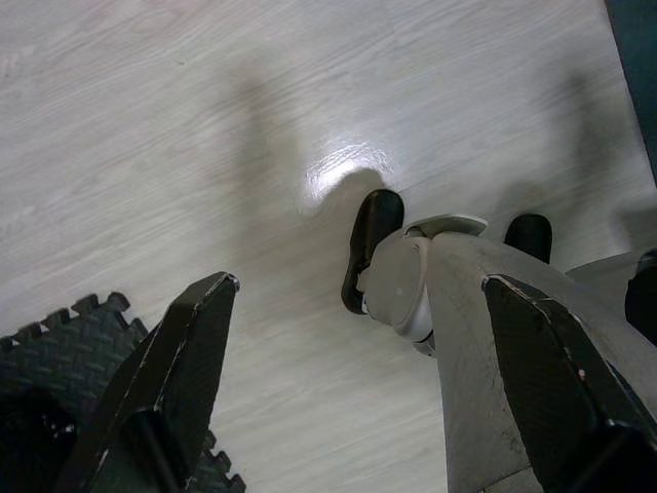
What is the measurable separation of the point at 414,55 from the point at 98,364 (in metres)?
0.676

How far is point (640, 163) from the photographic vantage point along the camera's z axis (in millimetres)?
640

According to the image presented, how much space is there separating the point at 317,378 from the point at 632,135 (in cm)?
62.0

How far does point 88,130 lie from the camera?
60.2cm

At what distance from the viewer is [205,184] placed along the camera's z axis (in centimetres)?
62.3

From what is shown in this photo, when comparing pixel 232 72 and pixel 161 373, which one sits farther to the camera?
pixel 232 72

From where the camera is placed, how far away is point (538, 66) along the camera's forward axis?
1.977 feet

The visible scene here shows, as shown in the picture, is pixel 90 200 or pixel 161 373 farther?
pixel 90 200

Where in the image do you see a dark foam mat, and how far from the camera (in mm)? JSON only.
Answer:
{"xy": [51, 349], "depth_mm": 656}

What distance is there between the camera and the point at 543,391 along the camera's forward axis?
8.0cm

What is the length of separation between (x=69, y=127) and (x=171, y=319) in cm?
65.2

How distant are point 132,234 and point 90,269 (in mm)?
89

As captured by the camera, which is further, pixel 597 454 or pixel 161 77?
pixel 161 77

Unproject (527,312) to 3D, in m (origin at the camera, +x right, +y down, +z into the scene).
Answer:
(0.041, 0.015, 0.089)

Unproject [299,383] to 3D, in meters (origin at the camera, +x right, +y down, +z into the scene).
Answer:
(-0.056, 0.236, 0.693)

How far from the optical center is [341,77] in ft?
1.961

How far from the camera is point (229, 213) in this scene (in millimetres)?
633

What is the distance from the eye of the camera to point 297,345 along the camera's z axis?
26.72 inches
